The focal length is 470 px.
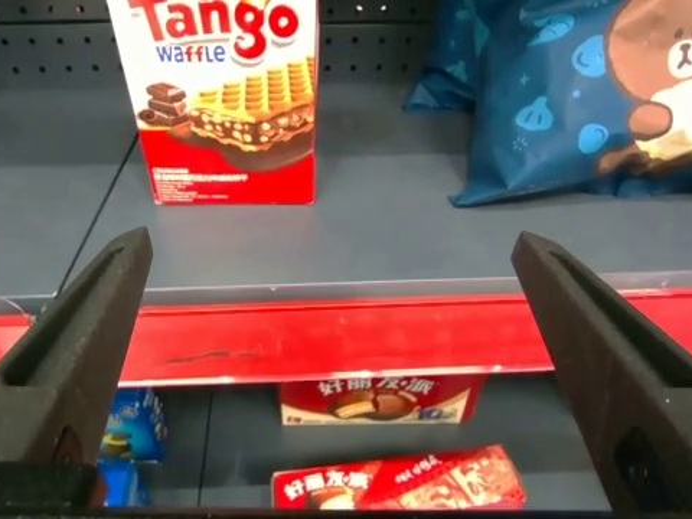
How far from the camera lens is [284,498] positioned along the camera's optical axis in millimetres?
451

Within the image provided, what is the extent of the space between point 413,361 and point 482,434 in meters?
0.46

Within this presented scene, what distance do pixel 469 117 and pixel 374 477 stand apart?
0.35 meters

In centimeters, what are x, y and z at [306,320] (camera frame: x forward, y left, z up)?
(22.1, 1.9, -2.9)

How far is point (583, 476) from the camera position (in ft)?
1.99

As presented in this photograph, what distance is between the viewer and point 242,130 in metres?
0.25

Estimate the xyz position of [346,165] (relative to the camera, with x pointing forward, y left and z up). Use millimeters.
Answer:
(320, 0, 64)

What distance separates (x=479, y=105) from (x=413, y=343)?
160mm

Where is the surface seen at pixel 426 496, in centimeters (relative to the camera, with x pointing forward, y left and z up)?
(45.7, -7.6, -22.9)

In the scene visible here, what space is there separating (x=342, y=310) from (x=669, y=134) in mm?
192

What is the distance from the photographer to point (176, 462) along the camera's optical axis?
1.816 ft

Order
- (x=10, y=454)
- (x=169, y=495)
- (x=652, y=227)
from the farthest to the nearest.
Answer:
(x=169, y=495) > (x=652, y=227) > (x=10, y=454)

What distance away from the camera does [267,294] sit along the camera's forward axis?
222 millimetres

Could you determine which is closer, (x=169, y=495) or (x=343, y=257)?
(x=343, y=257)

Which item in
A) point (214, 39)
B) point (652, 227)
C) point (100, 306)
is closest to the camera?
point (100, 306)

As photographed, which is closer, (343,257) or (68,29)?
(343,257)

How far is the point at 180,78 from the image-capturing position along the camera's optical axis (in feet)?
0.75

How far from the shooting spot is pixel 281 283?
223 mm

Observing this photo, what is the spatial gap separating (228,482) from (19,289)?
0.42 metres

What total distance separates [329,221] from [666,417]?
20.4 cm

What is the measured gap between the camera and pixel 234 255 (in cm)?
23.7

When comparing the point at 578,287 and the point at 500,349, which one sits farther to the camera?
the point at 500,349

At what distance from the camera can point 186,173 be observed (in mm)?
260
